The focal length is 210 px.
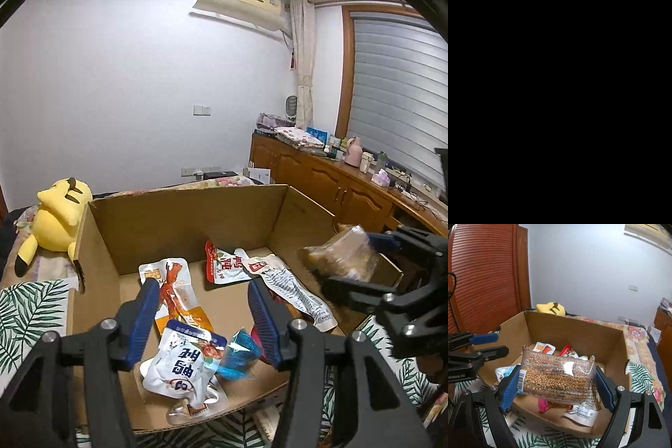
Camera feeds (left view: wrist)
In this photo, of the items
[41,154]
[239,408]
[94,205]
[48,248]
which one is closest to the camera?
[239,408]

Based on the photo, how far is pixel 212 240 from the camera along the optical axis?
329 mm

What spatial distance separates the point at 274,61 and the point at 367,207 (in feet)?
5.876

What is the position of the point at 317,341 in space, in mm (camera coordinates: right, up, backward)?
(36, -43, -65)

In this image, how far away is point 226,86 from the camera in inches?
68.33

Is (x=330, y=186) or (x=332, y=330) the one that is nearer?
(x=332, y=330)

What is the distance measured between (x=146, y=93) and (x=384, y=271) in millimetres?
1893

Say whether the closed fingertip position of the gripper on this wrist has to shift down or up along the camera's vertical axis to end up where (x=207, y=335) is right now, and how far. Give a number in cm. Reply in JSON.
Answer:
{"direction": "down", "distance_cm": 8.1}

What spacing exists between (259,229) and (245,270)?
0.080 metres

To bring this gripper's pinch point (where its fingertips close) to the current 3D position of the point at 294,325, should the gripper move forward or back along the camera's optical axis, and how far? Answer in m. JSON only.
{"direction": "back", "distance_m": 0.055}

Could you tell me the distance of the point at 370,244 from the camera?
0.167m

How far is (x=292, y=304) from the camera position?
256mm

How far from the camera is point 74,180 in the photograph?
75.6 cm

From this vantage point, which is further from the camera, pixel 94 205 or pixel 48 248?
pixel 48 248

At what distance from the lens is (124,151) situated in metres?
1.631

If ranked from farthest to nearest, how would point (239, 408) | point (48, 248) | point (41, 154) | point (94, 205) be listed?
point (41, 154) > point (48, 248) > point (94, 205) > point (239, 408)

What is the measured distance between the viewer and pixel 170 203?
0.877 ft

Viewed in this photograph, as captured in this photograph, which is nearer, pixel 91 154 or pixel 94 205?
pixel 94 205

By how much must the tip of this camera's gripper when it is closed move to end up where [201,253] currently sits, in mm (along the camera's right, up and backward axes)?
(-23, -9, -205)

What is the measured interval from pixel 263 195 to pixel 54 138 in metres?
1.827

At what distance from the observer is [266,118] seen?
193.3 centimetres

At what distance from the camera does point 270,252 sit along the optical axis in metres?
0.384

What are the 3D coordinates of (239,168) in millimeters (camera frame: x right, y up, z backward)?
(177, 619, -2323)

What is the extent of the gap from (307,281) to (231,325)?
5.73 inches

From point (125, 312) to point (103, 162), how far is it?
1.896 m

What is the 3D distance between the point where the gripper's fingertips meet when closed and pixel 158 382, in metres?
0.112

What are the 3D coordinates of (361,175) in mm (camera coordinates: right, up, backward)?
(1009, 353, -1278)
